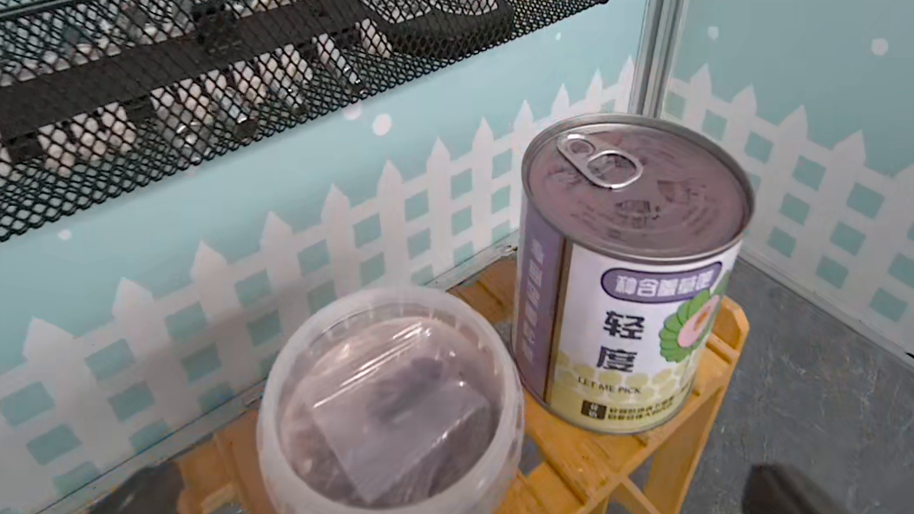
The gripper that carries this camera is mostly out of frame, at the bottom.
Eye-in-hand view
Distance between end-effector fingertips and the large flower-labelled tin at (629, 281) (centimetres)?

Roughly 9.3 centimetres

